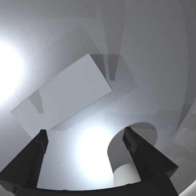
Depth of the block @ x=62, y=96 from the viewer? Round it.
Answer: 5 inches, roughly.
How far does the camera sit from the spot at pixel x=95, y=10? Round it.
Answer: The depth is 5 inches.
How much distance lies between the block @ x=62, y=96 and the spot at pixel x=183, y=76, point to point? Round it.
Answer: They're about 9 inches apart.
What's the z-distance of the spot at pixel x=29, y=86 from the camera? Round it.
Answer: I'd estimate 6 inches.
